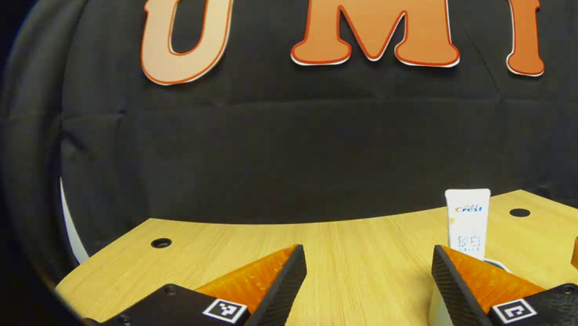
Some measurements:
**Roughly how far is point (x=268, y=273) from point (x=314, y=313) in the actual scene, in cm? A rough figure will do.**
Close to 25 centimetres.

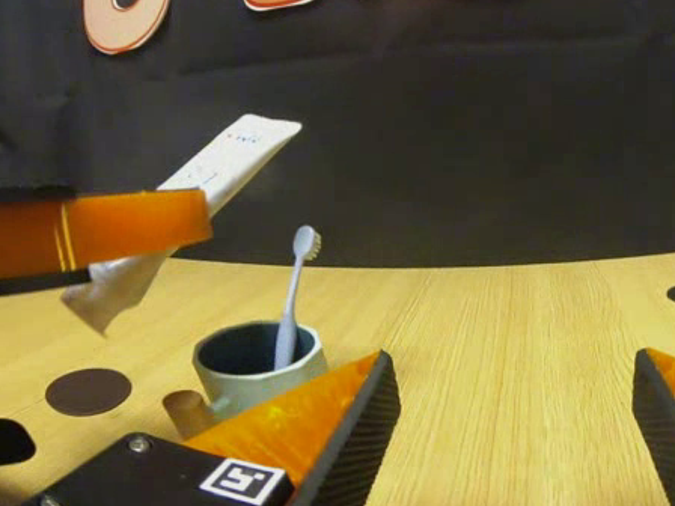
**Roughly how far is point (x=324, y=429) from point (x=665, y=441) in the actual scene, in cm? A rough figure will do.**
Close to 9 centimetres.

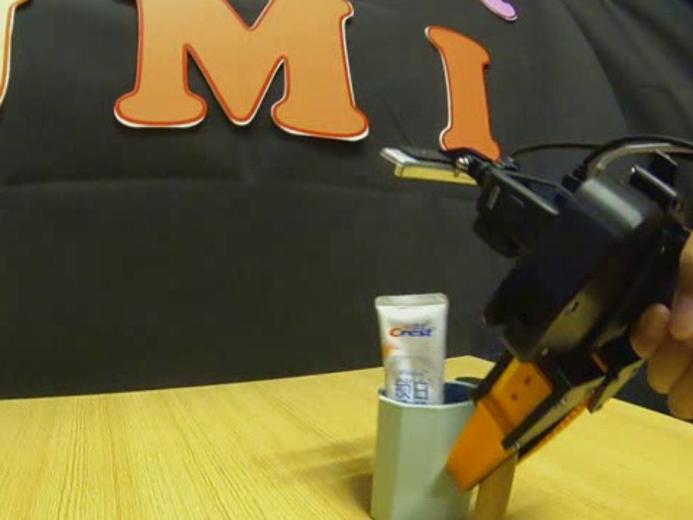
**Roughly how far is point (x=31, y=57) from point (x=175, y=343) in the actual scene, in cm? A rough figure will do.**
Close to 49 centimetres.

